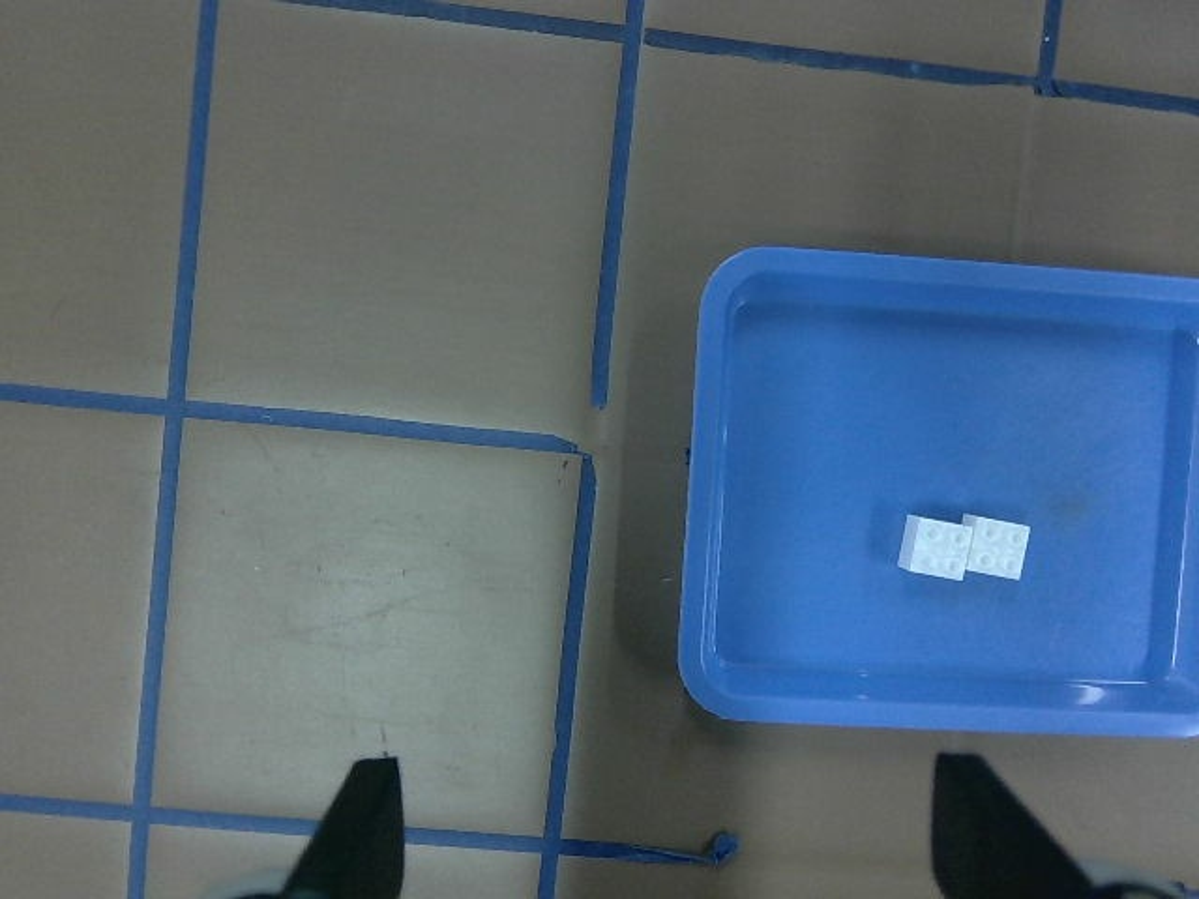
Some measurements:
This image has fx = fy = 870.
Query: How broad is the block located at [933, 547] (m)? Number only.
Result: 0.036
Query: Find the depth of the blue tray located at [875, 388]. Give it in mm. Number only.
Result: 516
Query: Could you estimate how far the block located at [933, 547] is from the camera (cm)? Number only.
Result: 50.1
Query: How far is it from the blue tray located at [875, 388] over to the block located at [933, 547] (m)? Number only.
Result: 0.099
